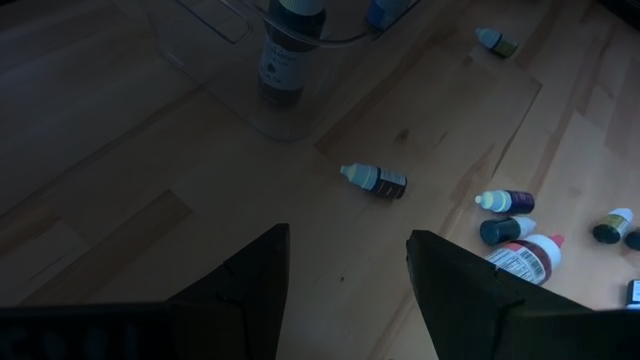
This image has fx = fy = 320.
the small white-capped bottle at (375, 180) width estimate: 1.8 centimeters
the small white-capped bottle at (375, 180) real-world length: 5.0 centimeters
